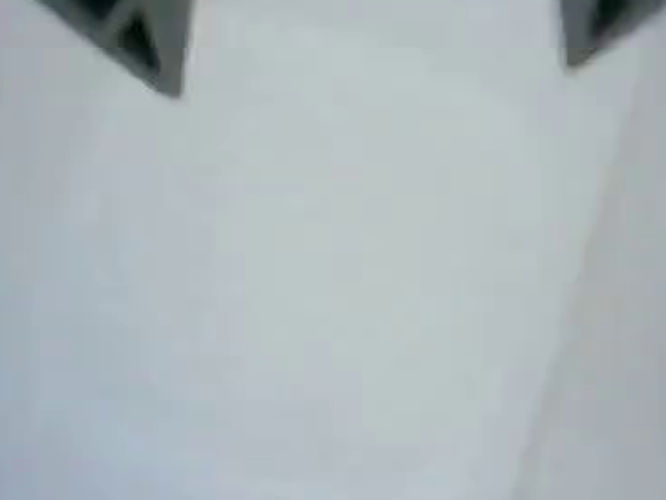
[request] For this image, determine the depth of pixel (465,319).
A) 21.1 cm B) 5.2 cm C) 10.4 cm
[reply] A
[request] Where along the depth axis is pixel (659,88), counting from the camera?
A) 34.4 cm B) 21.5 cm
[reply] B
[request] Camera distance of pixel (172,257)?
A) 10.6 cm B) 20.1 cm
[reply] B
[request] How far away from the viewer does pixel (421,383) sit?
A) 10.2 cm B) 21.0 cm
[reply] B
